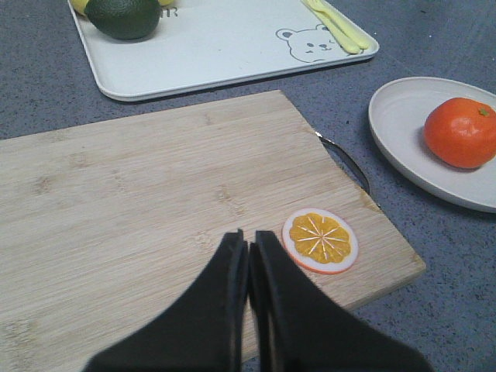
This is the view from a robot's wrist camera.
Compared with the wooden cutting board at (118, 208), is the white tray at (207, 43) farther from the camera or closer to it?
farther

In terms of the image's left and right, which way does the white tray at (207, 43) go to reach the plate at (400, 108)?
right

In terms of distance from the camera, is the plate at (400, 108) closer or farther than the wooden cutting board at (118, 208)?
farther

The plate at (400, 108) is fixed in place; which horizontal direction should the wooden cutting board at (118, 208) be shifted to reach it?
right

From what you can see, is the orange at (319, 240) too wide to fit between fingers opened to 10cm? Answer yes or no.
no

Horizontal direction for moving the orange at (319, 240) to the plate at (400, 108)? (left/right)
right

